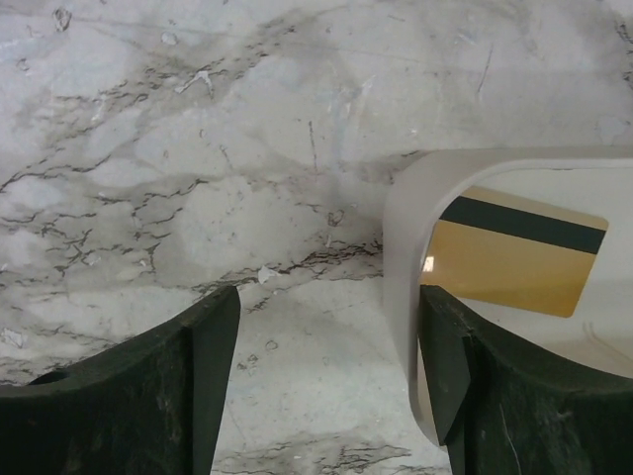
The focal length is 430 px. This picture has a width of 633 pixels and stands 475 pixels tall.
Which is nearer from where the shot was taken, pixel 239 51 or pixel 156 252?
pixel 239 51

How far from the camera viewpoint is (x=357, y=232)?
0.202 meters

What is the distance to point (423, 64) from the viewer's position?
0.184 metres

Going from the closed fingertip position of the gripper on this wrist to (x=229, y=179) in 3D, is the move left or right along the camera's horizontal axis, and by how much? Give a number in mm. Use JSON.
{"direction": "left", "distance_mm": 43}

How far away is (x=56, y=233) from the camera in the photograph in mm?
199

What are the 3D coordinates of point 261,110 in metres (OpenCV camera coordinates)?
(-0.023, -0.055, 0.187)

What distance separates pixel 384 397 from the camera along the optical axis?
22.5cm

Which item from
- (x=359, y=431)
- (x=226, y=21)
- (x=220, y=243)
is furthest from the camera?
(x=359, y=431)

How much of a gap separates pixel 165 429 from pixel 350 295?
13.0cm

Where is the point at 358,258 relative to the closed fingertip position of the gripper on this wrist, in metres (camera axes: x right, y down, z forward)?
(0.016, -0.009, 0.056)

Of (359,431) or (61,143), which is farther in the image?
(359,431)

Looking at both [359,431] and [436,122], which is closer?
[436,122]

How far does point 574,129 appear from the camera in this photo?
0.192m

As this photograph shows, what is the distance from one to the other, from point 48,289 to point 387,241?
157 millimetres

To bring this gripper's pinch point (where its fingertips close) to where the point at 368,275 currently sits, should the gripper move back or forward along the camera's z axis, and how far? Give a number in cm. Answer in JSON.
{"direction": "forward", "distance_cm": 5.8}

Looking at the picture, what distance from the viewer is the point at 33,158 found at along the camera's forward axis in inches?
7.50

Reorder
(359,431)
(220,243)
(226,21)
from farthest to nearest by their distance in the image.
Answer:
(359,431)
(220,243)
(226,21)

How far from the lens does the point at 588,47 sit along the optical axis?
183mm

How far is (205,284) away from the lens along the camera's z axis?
8.14 inches

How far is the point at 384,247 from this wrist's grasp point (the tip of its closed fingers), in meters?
0.060

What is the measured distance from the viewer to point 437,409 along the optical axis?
121 millimetres

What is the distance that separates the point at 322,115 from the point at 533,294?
136mm

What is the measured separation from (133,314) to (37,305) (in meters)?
0.043

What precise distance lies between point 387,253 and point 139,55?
13.3cm

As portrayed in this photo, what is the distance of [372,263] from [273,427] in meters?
0.103

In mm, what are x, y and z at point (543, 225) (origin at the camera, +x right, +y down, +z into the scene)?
(110, -6, 199)

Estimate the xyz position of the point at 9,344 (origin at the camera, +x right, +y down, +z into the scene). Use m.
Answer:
(-0.145, 0.051, 0.212)
